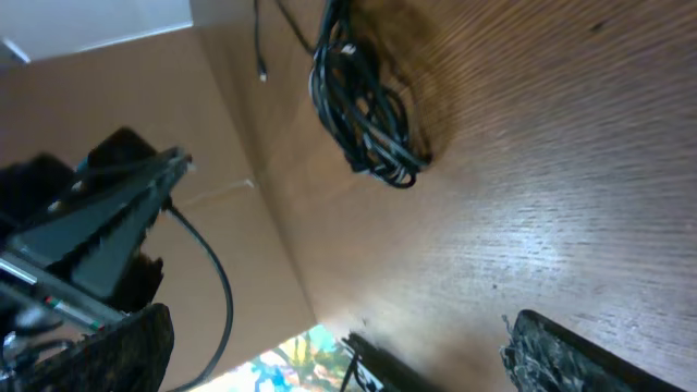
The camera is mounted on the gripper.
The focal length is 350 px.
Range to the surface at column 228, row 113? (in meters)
Roughly 0.888m.
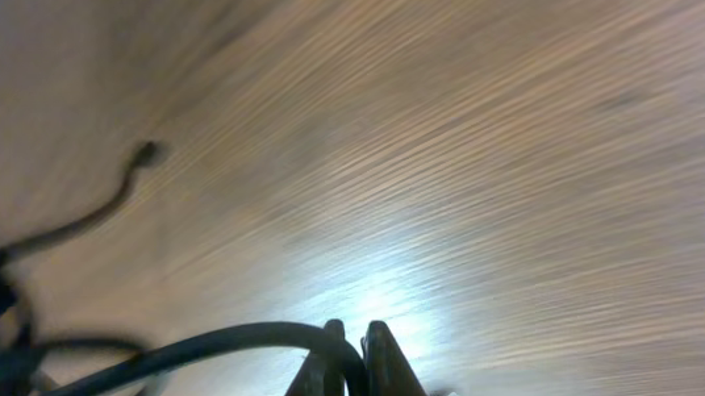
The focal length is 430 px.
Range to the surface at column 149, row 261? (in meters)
Roughly 0.265m.
